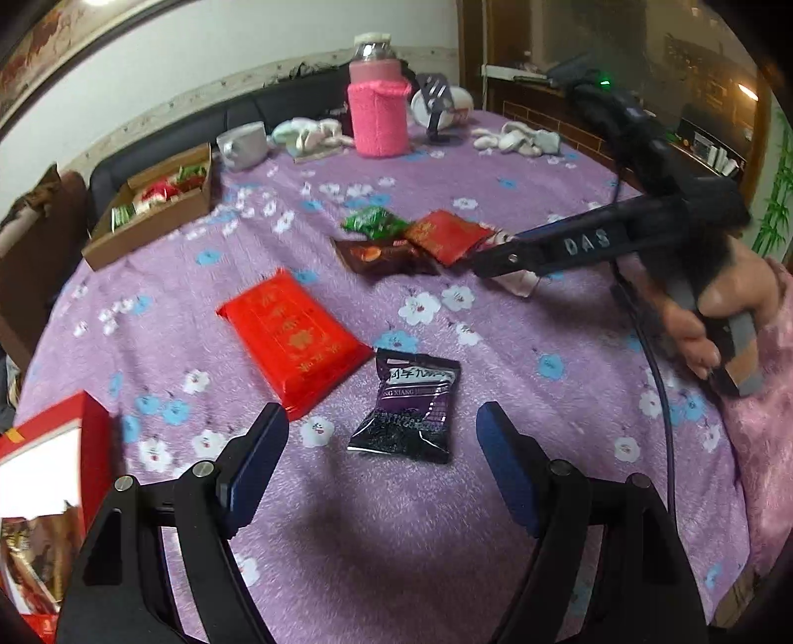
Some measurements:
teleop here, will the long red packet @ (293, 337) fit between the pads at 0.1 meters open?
Yes.
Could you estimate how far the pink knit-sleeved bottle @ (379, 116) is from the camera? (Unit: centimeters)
32.9 centimeters.
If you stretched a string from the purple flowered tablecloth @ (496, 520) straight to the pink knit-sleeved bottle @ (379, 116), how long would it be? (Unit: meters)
0.423 meters.
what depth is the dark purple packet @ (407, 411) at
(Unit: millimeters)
137 millimeters.
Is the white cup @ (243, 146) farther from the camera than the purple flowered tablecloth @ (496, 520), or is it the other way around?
The white cup.
